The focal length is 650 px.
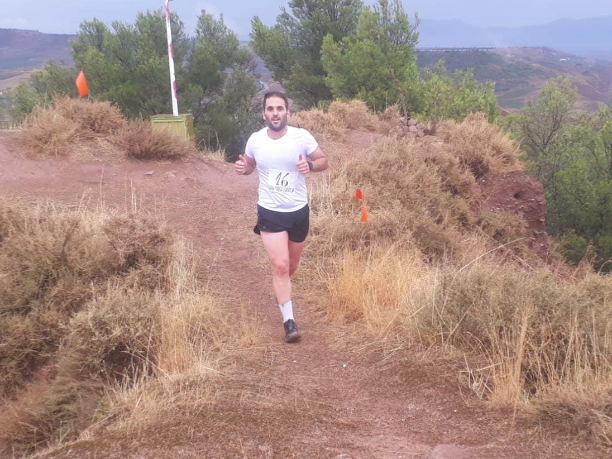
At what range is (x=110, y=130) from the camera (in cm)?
1034

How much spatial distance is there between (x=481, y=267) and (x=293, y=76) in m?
19.4

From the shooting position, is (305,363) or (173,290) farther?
(173,290)

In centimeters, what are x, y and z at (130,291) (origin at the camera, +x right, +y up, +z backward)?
(-133, -47, -497)

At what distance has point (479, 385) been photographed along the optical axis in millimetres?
3709

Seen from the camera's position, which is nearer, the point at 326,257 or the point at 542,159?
the point at 326,257

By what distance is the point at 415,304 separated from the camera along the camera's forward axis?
4673 mm

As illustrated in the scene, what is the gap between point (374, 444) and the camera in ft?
10.1

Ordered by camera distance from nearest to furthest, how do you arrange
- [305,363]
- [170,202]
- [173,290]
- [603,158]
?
[305,363] < [173,290] < [170,202] < [603,158]

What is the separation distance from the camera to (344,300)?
5127mm

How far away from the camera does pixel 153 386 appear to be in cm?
367

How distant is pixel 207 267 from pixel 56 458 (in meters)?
3.19

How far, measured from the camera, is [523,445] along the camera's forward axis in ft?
10.0

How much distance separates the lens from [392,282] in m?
5.19

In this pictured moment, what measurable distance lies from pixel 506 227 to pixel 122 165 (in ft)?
18.6

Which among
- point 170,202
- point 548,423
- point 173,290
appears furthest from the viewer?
point 170,202

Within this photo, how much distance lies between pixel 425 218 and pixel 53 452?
17.6 ft

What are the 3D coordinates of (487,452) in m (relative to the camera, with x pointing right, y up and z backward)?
(0.86, -1.05, -3.00)

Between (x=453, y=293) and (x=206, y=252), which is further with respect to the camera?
(x=206, y=252)

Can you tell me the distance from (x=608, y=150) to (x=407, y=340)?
17.1 m

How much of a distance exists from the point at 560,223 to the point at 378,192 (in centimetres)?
1174

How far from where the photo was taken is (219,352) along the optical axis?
4.20 metres

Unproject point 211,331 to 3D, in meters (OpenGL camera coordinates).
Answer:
(-0.64, -0.70, -4.40)
